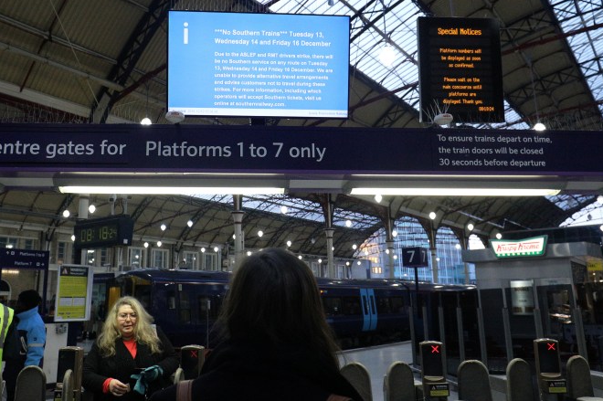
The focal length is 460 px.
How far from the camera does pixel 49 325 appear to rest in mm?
8095

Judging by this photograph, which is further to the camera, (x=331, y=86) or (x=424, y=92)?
(x=424, y=92)

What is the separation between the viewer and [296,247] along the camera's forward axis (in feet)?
146

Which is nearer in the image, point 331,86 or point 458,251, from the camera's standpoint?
point 331,86

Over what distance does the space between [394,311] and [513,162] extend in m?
16.7

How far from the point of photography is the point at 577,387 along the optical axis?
4.23 meters

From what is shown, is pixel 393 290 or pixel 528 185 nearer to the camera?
pixel 528 185

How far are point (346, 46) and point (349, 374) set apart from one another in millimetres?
2881

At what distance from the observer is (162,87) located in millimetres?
17620

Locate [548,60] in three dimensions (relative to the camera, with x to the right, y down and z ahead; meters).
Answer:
(11.48, -6.49, 23.01)

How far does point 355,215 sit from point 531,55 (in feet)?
81.2

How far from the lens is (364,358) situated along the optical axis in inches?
409

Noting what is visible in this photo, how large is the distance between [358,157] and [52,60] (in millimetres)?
14672

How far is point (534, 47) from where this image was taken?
21.8m

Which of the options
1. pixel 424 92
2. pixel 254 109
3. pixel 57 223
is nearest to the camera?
pixel 254 109

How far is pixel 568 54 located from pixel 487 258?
15.3 meters

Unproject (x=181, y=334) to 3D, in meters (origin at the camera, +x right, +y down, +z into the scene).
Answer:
(-3.38, 3.78, 12.47)

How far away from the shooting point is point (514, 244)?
1183cm

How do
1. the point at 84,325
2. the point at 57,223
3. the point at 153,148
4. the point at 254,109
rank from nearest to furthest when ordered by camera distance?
the point at 153,148
the point at 254,109
the point at 84,325
the point at 57,223

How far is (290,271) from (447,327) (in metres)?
9.67

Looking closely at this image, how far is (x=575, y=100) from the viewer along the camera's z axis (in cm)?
2797

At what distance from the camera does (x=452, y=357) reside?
31.7 feet

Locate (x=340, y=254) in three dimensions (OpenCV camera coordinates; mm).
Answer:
(4225, 6076, 51554)
